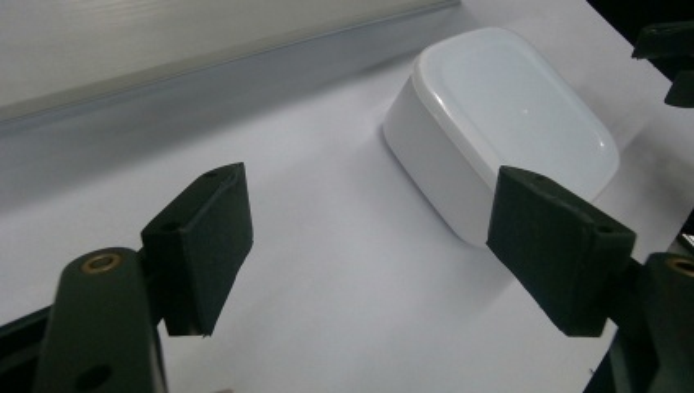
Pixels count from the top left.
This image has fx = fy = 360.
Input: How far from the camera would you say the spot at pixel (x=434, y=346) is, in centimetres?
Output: 19.8
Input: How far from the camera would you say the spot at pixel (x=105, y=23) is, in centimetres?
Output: 19.9
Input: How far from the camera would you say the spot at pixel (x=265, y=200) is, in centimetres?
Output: 20.1
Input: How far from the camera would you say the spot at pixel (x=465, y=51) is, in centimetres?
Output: 21.4
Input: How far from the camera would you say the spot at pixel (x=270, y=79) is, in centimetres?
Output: 23.9
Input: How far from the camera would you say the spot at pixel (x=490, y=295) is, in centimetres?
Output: 22.5
